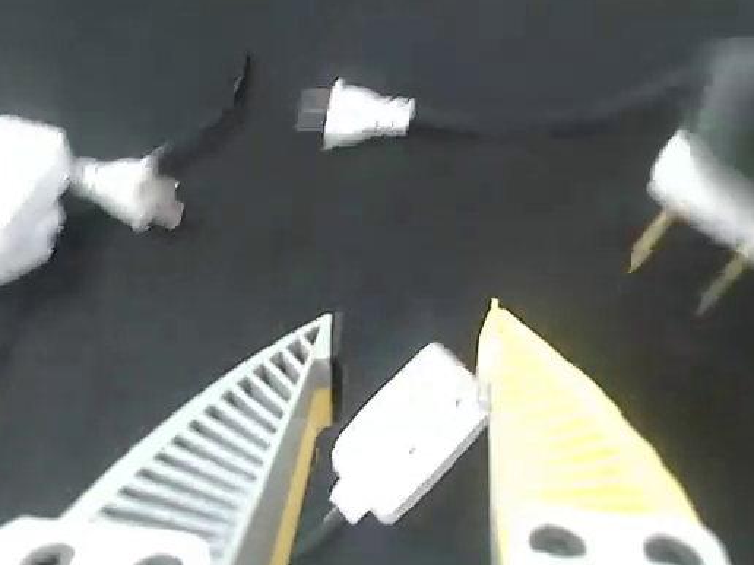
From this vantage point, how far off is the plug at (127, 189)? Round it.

About 29 centimetres.

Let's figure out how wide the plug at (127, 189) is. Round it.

About 3 centimetres.

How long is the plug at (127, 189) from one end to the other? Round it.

About 5 centimetres.

